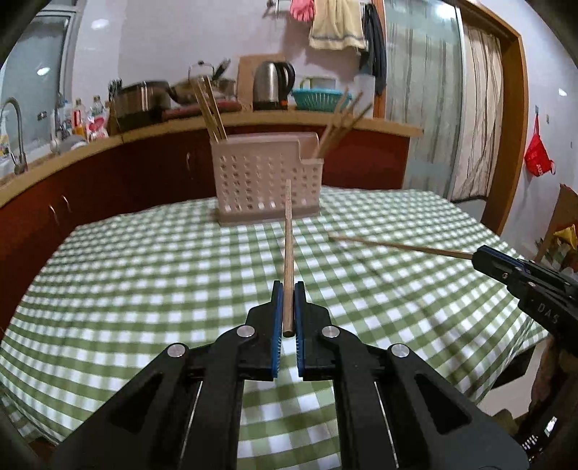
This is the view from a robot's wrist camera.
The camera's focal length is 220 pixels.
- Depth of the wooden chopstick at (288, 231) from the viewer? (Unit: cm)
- Around 16.4 cm
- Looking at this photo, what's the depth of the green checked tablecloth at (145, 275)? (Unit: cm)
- Around 25.5 cm
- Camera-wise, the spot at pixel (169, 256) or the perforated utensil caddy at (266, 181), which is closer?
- The spot at pixel (169, 256)
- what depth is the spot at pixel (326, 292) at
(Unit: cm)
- Around 24.5 cm
